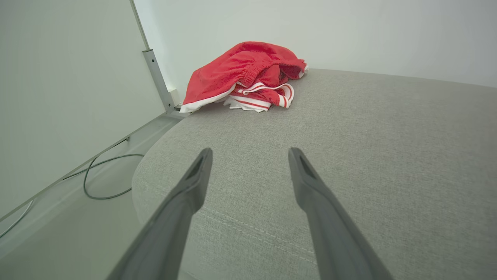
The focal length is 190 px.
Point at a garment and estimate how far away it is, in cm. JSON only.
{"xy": [247, 75], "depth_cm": 32.1}
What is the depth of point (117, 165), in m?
0.84
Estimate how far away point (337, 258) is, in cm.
5.9
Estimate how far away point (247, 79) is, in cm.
32.1
